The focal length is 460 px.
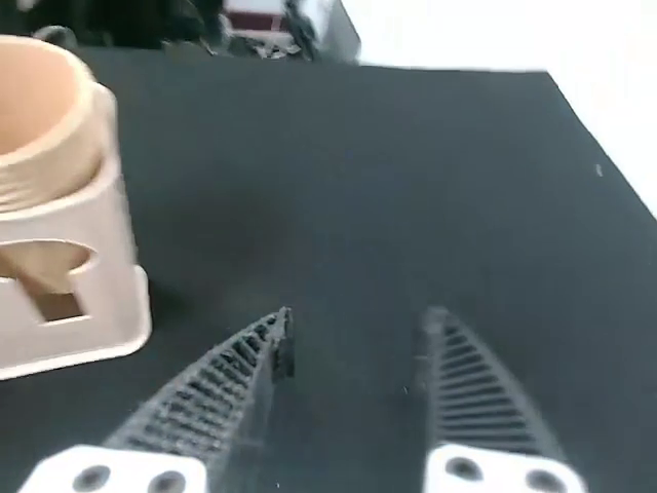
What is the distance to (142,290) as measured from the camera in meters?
0.306

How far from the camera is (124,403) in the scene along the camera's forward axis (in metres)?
0.273

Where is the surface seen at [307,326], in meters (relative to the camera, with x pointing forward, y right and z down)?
(0.317, -0.010, 0.059)

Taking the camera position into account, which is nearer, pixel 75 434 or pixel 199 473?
pixel 199 473

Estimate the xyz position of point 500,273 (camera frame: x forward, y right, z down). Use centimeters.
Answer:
(37.0, 14.1, 2.7)

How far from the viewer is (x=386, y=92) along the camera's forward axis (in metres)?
0.458

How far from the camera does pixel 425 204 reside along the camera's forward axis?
39.3cm

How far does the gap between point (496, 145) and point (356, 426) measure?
0.974 ft

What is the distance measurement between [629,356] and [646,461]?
2.94 inches

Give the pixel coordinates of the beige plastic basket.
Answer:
(71, 309)

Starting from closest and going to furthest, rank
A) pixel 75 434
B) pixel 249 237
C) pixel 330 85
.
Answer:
pixel 75 434 → pixel 249 237 → pixel 330 85

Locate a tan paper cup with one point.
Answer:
(36,102)

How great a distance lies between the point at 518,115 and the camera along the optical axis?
0.477 meters

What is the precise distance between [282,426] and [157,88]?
0.979 ft

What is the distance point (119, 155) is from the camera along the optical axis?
363mm

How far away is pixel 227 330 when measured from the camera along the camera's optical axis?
306mm

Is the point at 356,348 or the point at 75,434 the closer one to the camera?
the point at 75,434

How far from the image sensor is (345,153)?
0.406m

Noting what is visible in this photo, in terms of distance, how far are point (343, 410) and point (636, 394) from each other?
0.219 m
